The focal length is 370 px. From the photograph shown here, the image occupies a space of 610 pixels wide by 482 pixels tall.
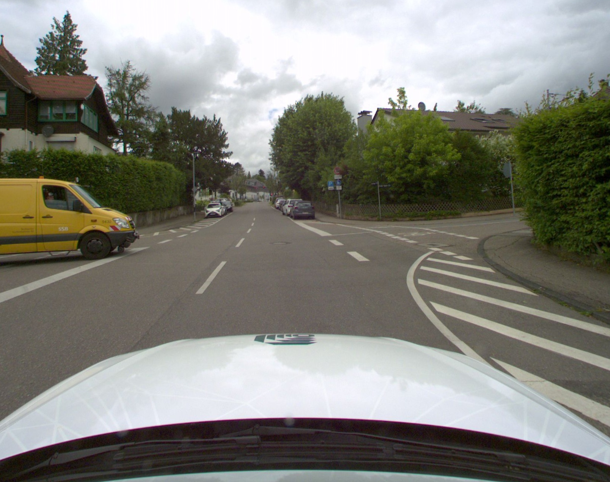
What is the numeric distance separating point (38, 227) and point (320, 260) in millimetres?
7525

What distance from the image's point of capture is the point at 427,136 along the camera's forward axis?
2184 centimetres

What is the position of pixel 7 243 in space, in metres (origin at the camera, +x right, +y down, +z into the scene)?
(-7.80, 0.06, 9.16)

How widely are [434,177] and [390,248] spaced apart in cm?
1538

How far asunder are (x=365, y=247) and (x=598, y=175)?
223 inches

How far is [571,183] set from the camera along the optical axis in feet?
23.0

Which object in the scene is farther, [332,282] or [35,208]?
[35,208]

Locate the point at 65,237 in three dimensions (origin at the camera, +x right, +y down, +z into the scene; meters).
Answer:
(-6.54, -0.10, 9.64)

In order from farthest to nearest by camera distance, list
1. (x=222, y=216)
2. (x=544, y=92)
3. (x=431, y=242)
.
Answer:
(x=222, y=216) → (x=431, y=242) → (x=544, y=92)

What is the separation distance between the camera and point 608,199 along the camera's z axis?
6.16 m

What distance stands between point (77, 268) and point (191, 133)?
33.6 m

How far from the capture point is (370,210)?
26048 millimetres

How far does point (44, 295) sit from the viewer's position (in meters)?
6.01

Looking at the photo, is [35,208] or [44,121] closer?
[35,208]

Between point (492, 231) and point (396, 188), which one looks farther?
point (396, 188)

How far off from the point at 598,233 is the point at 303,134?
38.6m

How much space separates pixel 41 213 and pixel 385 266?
8970 millimetres

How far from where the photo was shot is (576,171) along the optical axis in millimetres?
6789

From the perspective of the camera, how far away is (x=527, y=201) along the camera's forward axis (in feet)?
26.7

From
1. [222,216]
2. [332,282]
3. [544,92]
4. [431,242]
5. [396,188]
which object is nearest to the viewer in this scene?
[332,282]

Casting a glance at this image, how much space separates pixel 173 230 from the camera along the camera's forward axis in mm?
23415

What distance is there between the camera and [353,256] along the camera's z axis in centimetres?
941

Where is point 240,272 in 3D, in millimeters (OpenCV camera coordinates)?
(-1334, 618, 7522)
